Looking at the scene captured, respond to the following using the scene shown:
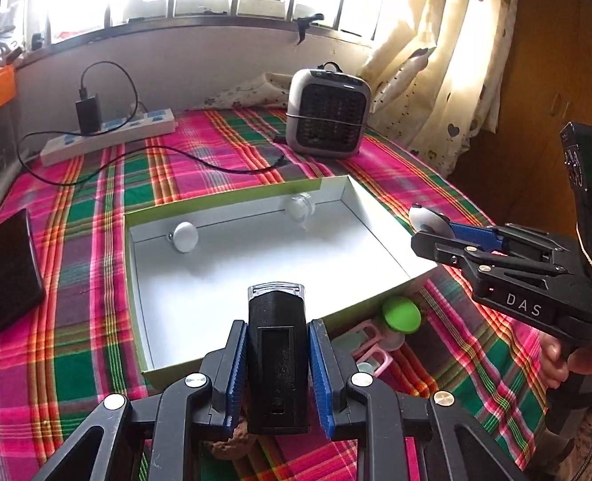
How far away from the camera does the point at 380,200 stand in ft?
1.14

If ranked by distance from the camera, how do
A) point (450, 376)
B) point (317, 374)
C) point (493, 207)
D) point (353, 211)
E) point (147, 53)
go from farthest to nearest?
1. point (493, 207)
2. point (147, 53)
3. point (353, 211)
4. point (450, 376)
5. point (317, 374)

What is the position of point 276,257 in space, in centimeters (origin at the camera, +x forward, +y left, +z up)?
(23.8, 1.7, -1.5)

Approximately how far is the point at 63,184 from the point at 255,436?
38.1 centimetres

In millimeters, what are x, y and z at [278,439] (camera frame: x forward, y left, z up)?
(134, 9, -120)

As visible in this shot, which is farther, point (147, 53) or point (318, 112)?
point (147, 53)

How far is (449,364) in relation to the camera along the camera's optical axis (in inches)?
7.40

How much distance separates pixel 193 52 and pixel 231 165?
0.35 metres

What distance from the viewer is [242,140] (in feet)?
1.36

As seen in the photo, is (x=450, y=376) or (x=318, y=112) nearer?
(x=450, y=376)

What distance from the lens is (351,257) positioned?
0.26m

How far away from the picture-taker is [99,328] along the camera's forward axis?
15.8 centimetres

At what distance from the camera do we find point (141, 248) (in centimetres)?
21.7

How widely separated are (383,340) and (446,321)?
0.286ft

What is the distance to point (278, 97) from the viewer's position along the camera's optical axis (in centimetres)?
54.7

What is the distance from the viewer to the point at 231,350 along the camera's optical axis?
0.293ft

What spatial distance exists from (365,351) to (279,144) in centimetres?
34.6

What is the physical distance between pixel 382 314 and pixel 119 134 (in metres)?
0.45

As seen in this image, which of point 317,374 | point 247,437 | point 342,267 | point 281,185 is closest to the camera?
point 317,374

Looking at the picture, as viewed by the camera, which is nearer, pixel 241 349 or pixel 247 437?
pixel 241 349

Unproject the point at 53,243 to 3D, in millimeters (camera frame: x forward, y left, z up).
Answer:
(200, 249, 2)

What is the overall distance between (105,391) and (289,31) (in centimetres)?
72.0

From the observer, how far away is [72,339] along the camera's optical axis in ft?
0.47
